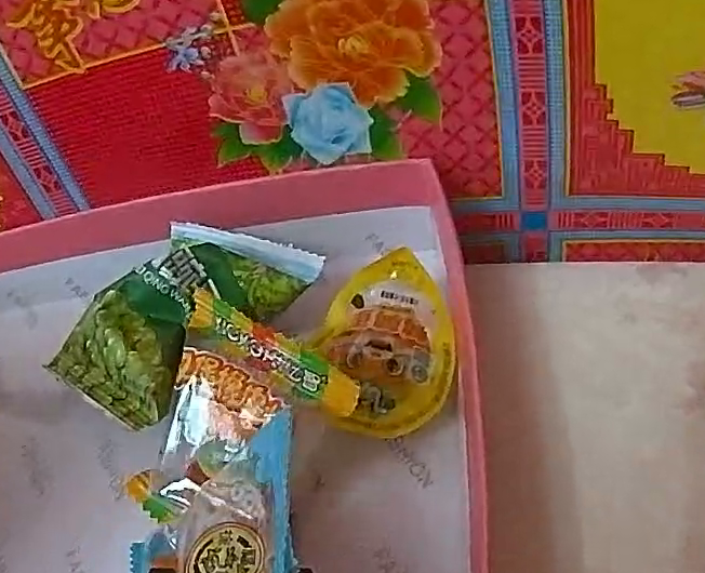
viewer distance to the spot at pixel column 553, row 95 (millimetres): 168
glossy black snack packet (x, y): Not in this picture.
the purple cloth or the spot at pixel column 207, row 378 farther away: Can't see any purple cloth.
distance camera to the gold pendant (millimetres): Not in view.
range the spot at pixel column 403, row 436 to the yellow jelly cup at column 391, row 343 (millimetres): 23
depth at the green pea packet at column 127, row 354 (millimetres): 158
